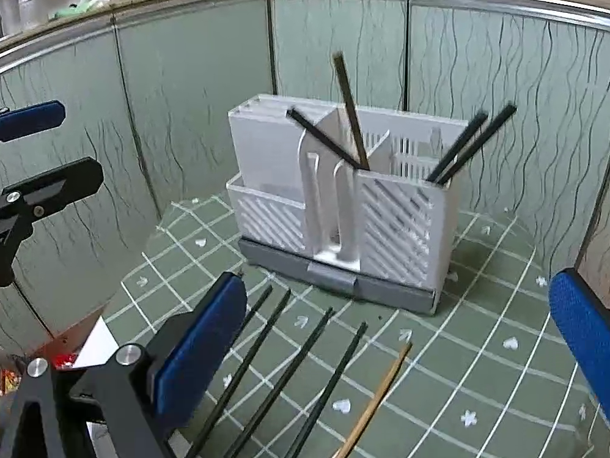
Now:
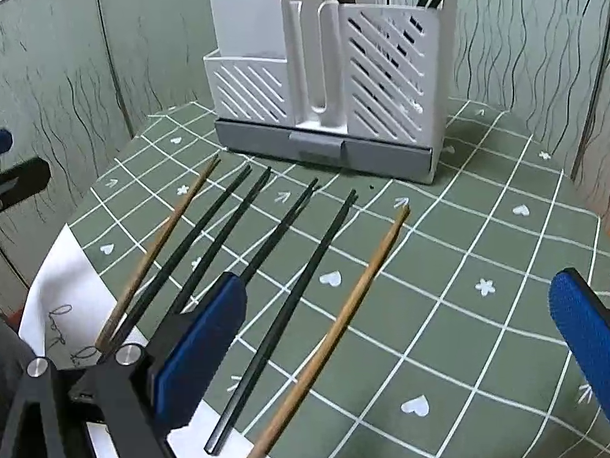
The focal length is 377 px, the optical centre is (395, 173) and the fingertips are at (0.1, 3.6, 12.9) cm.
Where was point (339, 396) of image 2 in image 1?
out of view
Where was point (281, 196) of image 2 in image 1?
[300, 321]
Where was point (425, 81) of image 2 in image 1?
[430, 242]
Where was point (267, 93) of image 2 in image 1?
[287, 227]
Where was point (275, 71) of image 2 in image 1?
[294, 212]
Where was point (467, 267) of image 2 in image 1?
[456, 400]
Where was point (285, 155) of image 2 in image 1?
[303, 278]
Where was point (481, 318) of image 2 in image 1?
[462, 445]
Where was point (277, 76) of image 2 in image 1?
[296, 215]
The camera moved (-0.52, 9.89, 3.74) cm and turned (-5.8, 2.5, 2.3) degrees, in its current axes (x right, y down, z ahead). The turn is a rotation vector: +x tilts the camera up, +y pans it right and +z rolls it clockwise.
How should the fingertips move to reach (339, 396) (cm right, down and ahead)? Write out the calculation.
Match in image 1: out of view, so can't triangulate
Depth by eye ≈ 18.9 cm
Right of the camera ≈ -3.2 cm
Down from the camera ≈ 13.0 cm
From the fingertips = (right, down, depth) - fingertips = (-3.2, 13.0, 18.9) - (0.1, 3.6, 12.9) = (-3.3, 9.4, 6.0) cm
Is that point where the fingertips would close? no
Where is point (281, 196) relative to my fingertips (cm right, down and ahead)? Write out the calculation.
Match in image 1: (300, 321)
Lens distortion: too large to triangulate
Depth by eye ≈ 33.2 cm
Right of the camera ≈ -10.4 cm
Down from the camera ≈ 2.1 cm
From the fingertips = (right, down, depth) - fingertips = (-10.4, 2.1, 33.2) - (0.1, 3.6, 12.9) = (-10.5, -1.5, 20.3) cm
Is that point where the fingertips would close? no
